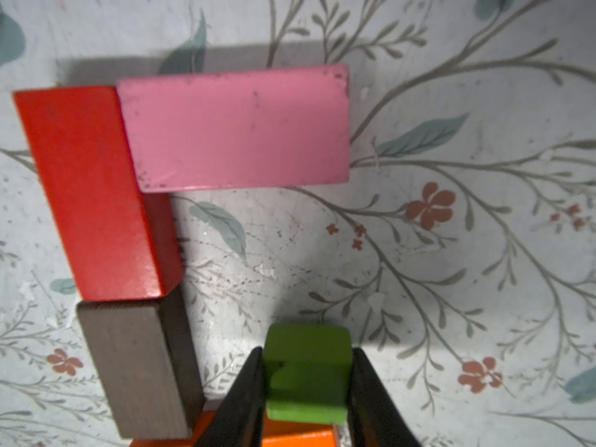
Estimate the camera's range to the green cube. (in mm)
82 mm

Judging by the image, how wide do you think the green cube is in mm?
27 mm

